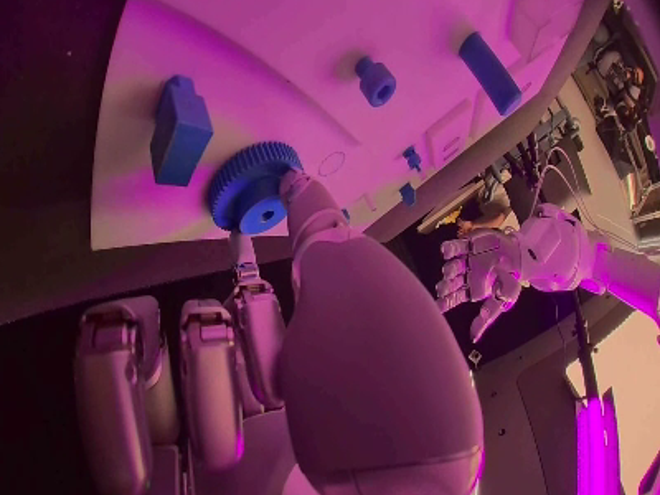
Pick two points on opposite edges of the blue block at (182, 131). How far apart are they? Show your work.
Physical size ≈ 3.0 cm
Opposite edges: (173, 185), (191, 80)
Apparent size = √((191 - 173)² + (185 - 80)²) = 107 px
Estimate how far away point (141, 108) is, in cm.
5.8
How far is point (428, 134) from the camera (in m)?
0.175
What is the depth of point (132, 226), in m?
0.104
